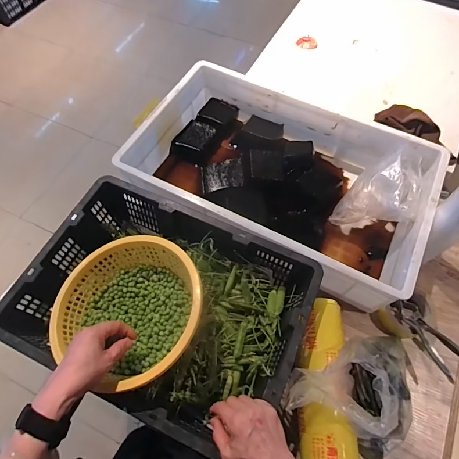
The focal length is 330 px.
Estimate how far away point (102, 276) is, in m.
0.495
